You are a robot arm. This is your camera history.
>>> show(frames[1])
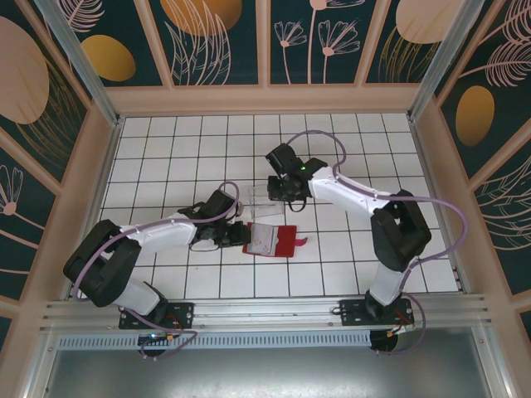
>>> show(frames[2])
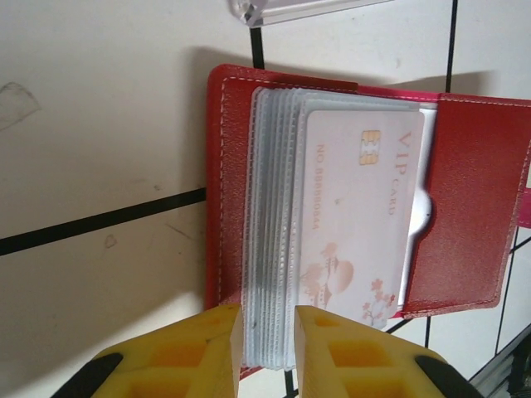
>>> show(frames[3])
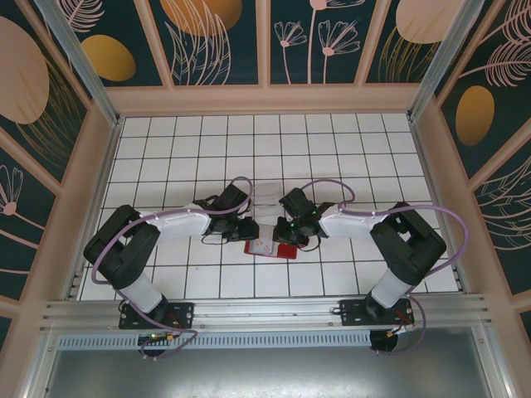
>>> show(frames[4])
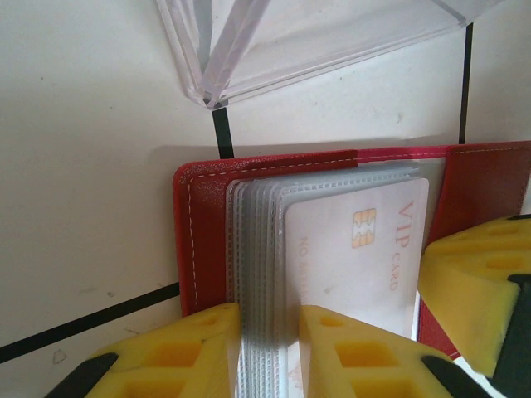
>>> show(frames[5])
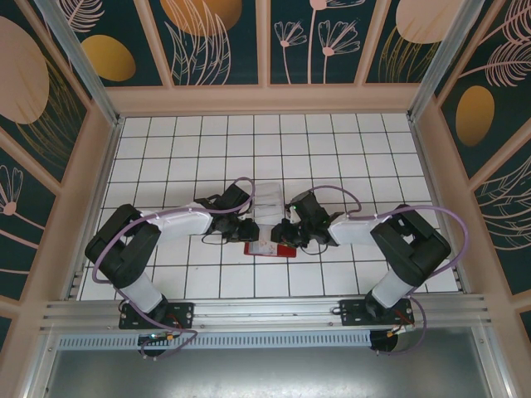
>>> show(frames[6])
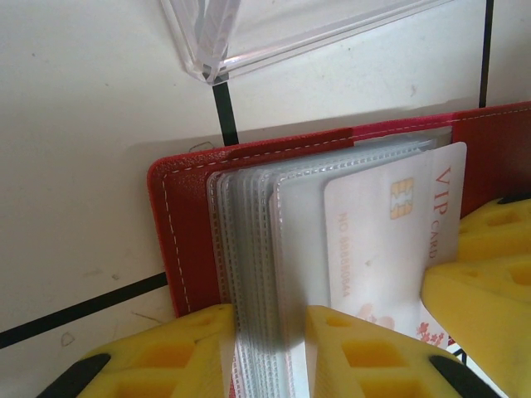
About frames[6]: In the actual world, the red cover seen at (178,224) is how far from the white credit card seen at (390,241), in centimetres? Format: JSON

{"answer_cm": 6.2}

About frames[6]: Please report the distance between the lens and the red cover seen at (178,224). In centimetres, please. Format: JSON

{"answer_cm": 8.0}

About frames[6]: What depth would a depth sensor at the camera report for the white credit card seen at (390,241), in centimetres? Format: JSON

{"answer_cm": 9.8}

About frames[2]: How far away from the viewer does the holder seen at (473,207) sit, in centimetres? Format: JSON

{"answer_cm": 15.1}

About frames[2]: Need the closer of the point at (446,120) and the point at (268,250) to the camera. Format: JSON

{"answer": "point at (268,250)"}

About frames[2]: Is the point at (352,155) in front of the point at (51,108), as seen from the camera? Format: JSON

{"answer": false}

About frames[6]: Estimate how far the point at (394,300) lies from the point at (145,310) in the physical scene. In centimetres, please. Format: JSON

{"answer_cm": 7.6}

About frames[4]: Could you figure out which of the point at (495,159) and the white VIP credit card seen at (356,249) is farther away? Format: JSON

{"answer": "point at (495,159)"}

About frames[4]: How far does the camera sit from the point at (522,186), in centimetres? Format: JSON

{"answer_cm": 15.6}

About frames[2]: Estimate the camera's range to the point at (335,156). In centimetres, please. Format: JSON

{"answer_cm": 10.2}

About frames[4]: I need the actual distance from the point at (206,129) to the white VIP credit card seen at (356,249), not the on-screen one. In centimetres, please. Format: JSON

{"answer_cm": 5.4}

